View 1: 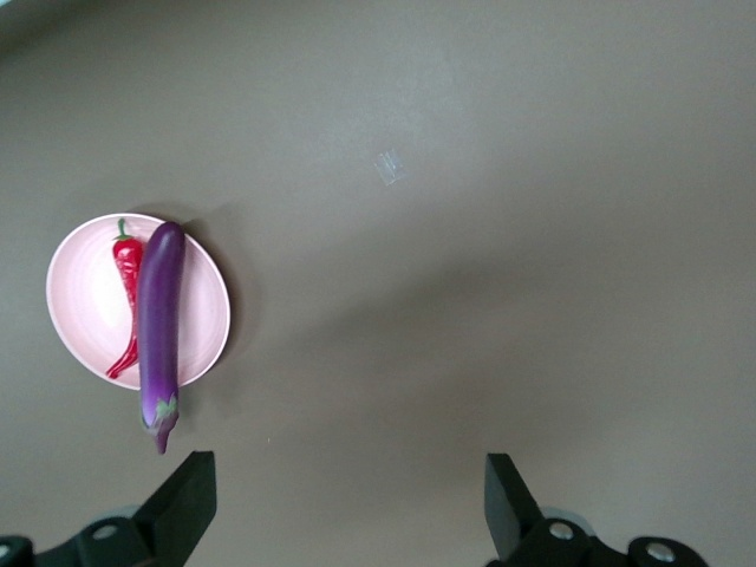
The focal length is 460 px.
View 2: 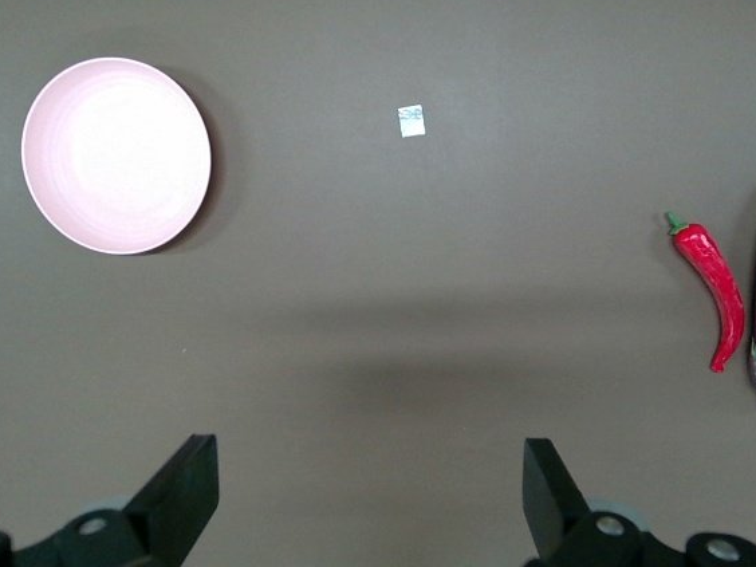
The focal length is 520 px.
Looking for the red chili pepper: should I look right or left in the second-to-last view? left
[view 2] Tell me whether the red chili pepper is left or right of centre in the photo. right
